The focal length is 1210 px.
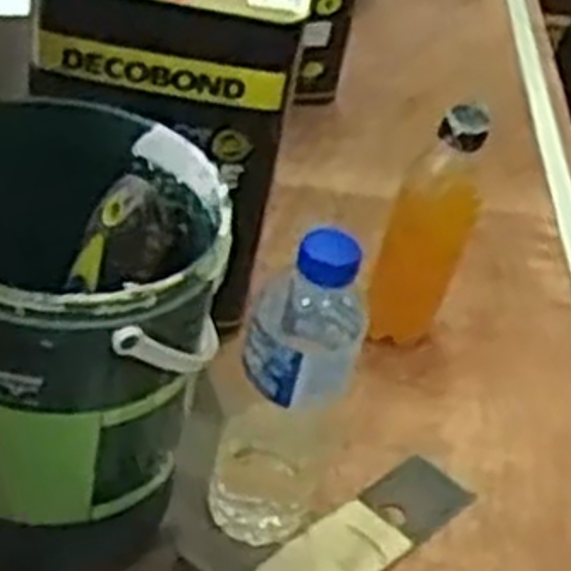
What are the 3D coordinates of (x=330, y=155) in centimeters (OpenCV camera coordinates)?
(3.9, -11.7, 113.6)

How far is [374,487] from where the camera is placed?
0.799 metres

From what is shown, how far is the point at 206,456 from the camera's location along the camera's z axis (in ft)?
2.468

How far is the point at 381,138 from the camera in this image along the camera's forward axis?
46.74 inches

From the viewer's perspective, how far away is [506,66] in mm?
1316

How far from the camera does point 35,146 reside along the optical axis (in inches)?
26.94

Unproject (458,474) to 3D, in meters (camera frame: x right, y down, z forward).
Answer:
(0.119, 0.131, 0.846)

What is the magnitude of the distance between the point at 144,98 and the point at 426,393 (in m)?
0.299

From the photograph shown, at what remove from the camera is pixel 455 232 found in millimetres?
874

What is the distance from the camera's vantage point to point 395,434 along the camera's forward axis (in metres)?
0.851

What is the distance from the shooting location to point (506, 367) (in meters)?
0.931

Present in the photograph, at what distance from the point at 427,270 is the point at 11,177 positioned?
1.084 ft

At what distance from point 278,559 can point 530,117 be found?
65.1 centimetres

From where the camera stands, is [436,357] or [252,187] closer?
[252,187]

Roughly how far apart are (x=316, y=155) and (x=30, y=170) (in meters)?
0.458

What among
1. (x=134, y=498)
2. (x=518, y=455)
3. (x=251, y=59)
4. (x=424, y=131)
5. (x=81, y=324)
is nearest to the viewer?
(x=81, y=324)

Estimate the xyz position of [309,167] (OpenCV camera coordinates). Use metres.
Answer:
(0.020, -0.103, 1.104)

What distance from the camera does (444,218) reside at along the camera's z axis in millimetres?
858

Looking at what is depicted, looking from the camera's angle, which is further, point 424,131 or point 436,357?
point 424,131

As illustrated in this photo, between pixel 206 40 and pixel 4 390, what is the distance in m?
0.271

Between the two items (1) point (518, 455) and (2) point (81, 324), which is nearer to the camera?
(2) point (81, 324)

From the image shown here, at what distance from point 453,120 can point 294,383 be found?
0.818 ft

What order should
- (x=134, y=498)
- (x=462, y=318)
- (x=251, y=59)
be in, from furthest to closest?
(x=462, y=318) > (x=251, y=59) > (x=134, y=498)
